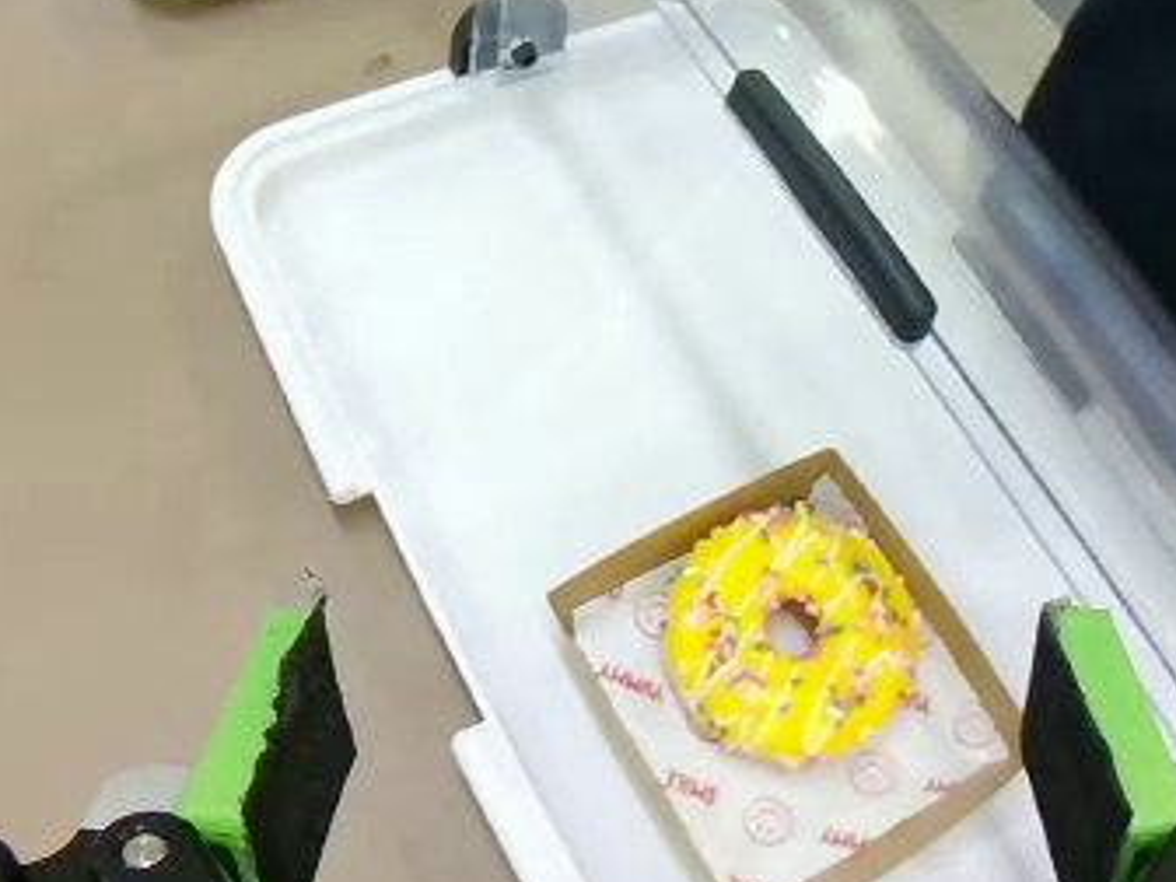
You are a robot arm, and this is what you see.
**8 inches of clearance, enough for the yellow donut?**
yes

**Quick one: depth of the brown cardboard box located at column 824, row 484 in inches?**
18.9 inches

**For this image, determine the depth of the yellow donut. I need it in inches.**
16.8 inches

